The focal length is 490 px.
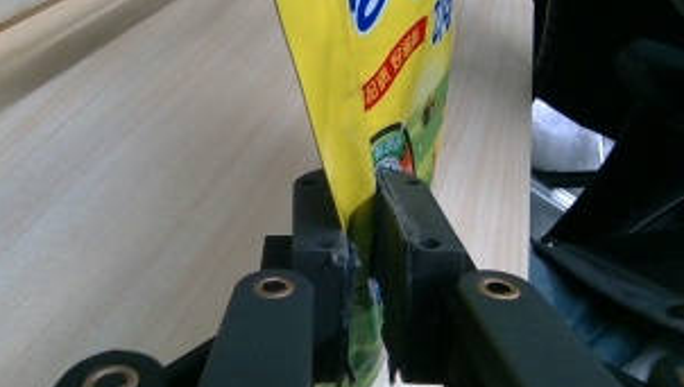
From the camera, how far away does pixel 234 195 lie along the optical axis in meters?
0.195

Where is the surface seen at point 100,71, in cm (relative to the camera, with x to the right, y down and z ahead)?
(-10.1, -5.1, 19.9)

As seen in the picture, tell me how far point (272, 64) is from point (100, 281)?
145mm

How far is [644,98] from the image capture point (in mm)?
386

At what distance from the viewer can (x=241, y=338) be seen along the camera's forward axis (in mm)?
60

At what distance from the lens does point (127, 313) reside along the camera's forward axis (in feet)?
0.494

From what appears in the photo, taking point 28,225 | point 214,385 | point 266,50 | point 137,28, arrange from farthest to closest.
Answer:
point 266,50 → point 137,28 → point 28,225 → point 214,385

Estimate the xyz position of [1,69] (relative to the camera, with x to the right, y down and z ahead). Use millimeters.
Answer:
(-130, -47, 177)

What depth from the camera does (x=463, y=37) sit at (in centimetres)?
37.5

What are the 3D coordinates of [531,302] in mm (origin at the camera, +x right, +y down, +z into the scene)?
(26, 15, 70)

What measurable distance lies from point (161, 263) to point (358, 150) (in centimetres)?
10.4

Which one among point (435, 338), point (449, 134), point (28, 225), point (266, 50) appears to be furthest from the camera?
point (449, 134)

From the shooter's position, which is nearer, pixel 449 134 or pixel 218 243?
pixel 218 243

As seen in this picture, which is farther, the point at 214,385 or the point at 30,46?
the point at 30,46

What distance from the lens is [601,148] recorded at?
181.8cm

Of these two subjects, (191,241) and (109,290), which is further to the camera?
(191,241)

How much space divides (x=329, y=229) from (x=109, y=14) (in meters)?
0.193

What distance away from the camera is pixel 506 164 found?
0.298 meters

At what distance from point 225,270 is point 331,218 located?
97 millimetres

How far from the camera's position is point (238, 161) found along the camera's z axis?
8.13 inches

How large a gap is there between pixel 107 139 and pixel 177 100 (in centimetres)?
3.8

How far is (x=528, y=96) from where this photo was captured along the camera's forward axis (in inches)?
14.41

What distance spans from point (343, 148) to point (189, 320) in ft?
0.330
